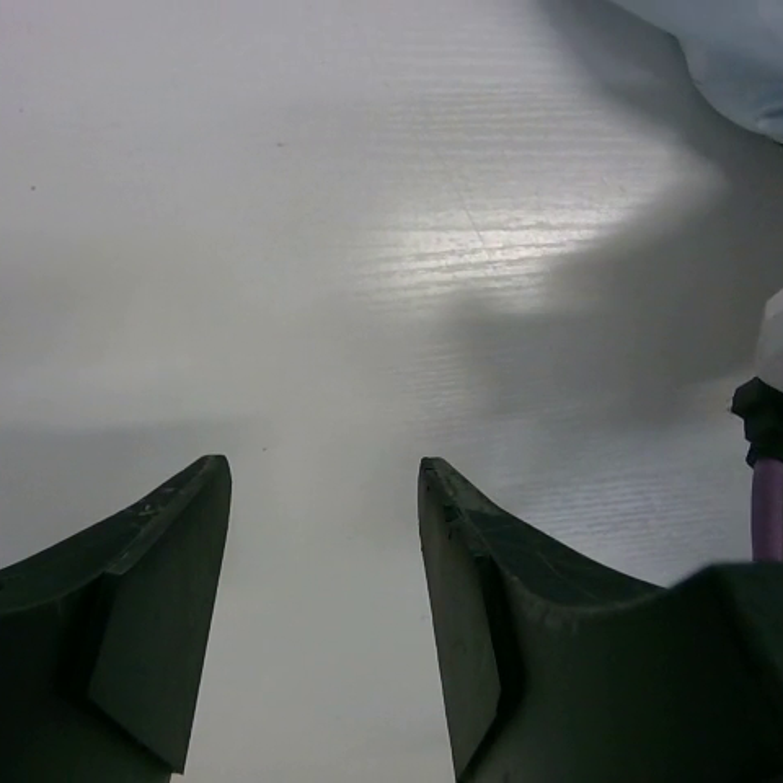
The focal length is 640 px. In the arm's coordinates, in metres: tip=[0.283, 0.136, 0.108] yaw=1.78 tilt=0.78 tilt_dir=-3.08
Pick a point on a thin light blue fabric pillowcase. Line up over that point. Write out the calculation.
Thin light blue fabric pillowcase: pixel (777, 64)
Where the gripper would land: (291, 412)
Error right in the picture ≈ 0.182 m
Error up in the picture ≈ 0.131 m
Picture right, in the arm's axes = (cos(yaw), sin(yaw)) = (cos(1.78), sin(1.78)) = (-0.208, 0.978)
Picture up, in the arm's axes = (-sin(yaw), cos(yaw)) = (-0.978, -0.208)
Move = error right × picture right + error up × picture up = 0.182 × (-0.208, 0.978) + 0.131 × (-0.978, -0.208) = (-0.166, 0.151) m
New position = tip + move = (0.283, 0.136) + (-0.166, 0.151) = (0.117, 0.287) m
Distance to move = √((-0.166)² + 0.151²) = 0.224 m
Lined up before the move (within 0.02 m)? 0.224 ≥ 0.02, so no
